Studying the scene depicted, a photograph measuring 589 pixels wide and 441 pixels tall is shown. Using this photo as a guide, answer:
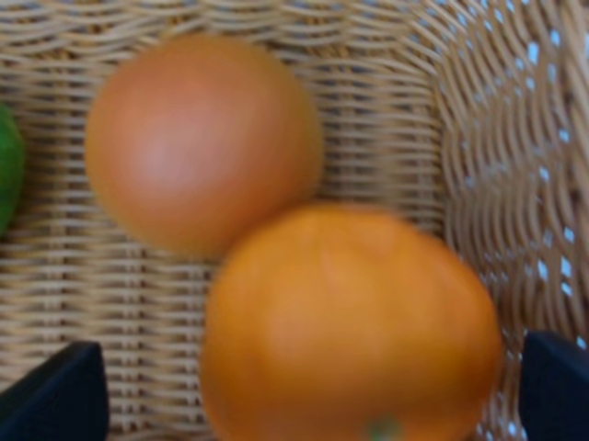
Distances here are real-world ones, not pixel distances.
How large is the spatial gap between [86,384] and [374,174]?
0.391 feet

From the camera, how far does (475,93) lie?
0.174 metres

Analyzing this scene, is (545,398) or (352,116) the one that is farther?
(352,116)

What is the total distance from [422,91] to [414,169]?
0.027 meters

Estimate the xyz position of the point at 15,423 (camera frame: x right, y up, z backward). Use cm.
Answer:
(-4.2, -3.0, -8.5)

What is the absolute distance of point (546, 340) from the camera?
0.109m

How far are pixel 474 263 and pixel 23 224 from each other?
0.151 meters

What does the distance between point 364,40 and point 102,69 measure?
0.292 feet

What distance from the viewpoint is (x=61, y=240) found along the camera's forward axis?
0.631 ft

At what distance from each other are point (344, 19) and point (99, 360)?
0.128 m

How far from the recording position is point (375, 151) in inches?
7.63

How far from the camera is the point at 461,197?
7.21 inches

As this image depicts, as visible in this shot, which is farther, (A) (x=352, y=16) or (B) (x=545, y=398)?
(A) (x=352, y=16)

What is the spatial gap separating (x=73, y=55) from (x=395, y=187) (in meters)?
0.119

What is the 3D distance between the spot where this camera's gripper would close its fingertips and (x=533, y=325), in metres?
0.068

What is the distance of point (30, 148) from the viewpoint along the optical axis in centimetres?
19.3

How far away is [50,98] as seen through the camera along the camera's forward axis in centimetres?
19.0

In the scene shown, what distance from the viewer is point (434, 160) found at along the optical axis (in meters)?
0.193

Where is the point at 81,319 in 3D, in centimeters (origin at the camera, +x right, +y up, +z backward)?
(-7.2, -3.2, -18.9)

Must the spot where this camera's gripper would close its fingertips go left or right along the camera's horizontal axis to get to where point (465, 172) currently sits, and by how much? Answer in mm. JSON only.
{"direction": "right", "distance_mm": 51}

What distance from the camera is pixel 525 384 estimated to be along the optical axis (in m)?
0.117

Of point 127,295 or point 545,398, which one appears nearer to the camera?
point 545,398

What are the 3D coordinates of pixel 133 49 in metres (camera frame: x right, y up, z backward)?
(-0.053, 0.058, -0.186)

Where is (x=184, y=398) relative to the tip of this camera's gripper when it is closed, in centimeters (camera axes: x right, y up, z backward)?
(-4.1, -2.7, -6.6)

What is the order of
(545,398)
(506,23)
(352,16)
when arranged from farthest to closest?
(352,16), (506,23), (545,398)

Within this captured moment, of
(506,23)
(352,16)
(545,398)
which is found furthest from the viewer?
(352,16)

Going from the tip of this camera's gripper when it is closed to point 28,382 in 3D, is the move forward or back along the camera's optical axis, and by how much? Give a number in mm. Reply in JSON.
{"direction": "back", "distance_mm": 23}
